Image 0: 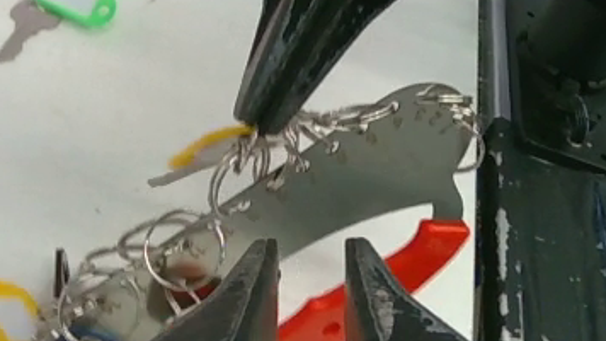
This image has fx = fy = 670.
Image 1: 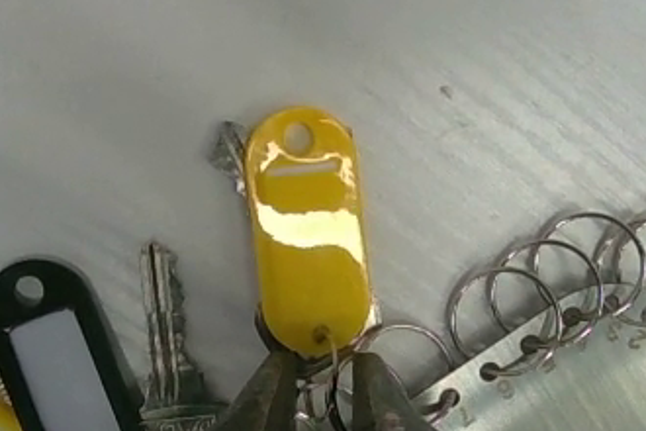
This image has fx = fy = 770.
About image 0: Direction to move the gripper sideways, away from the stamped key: right.
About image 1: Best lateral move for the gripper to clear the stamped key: right.
